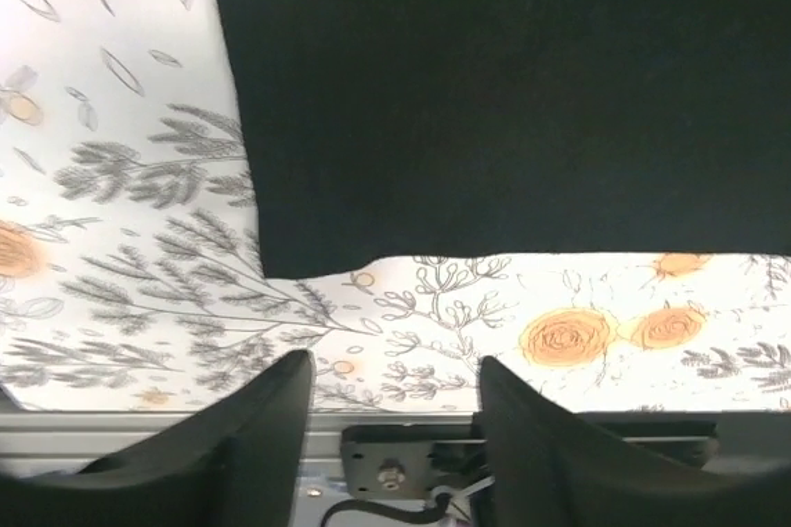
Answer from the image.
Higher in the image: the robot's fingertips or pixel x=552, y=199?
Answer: pixel x=552, y=199
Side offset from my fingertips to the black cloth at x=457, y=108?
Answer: right 0.7 inches
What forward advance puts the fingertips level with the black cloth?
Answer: 2.3 inches
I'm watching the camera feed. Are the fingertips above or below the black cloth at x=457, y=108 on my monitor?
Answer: below
